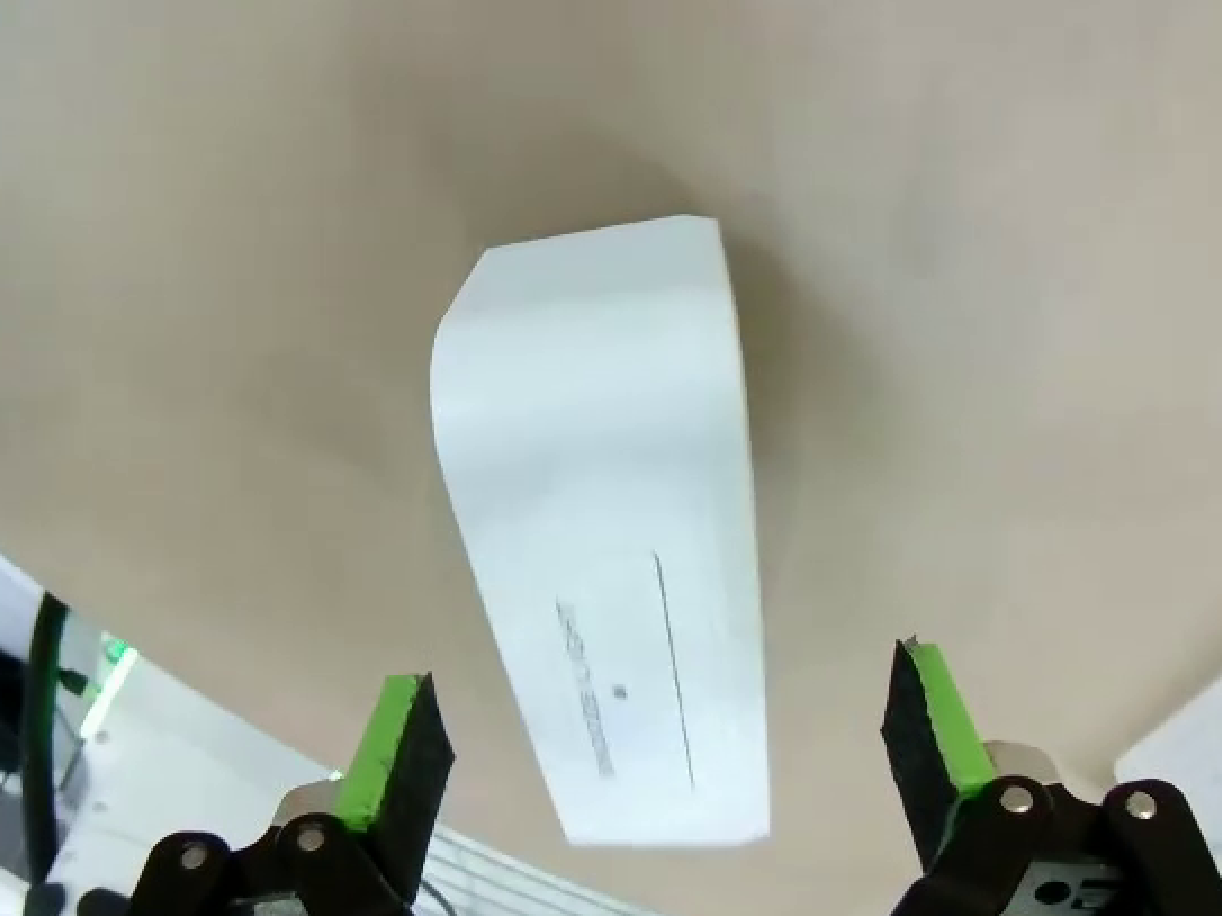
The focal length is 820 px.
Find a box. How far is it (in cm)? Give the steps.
Pixel: (611, 539)
Opposite edges: (467, 553), (753, 527)
Apparent size = √((753 - 467)² + (553 - 527)²) = 287 px
Actual size ≈ 4.7 cm
Distance from the camera = focal length × actual size / apparent size = 820 × 4.7 / 287 = 13.4 cm
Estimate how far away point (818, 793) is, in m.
0.278
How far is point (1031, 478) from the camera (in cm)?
20.8
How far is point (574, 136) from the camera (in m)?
0.169
